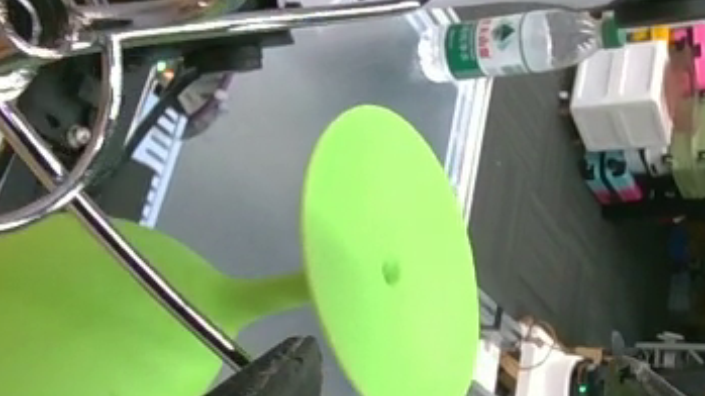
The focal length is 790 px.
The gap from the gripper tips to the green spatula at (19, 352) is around 11.8 cm.
